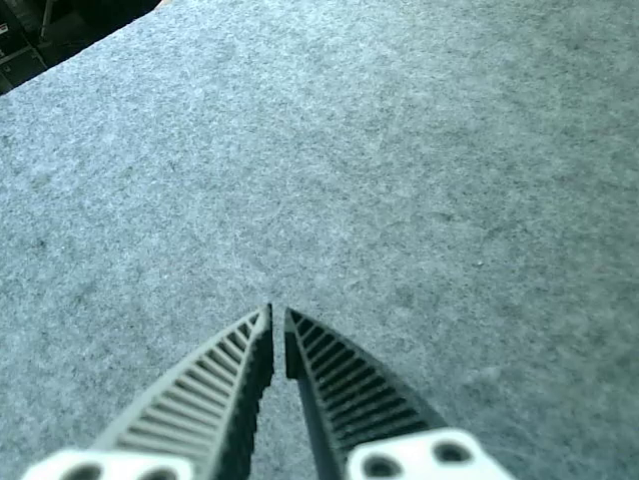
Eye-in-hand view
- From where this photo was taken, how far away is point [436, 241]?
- Somewhere near 20.9 cm.
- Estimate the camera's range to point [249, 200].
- It's roughly 24.2 cm from the lens.
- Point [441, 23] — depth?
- 29.6 cm or so.
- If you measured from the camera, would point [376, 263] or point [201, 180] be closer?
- It's point [376, 263].
